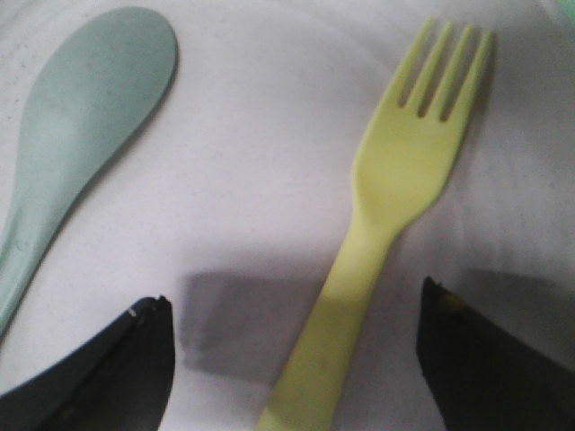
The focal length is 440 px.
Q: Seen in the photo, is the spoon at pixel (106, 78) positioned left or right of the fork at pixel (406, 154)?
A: left
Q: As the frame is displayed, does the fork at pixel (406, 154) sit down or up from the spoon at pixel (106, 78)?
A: down
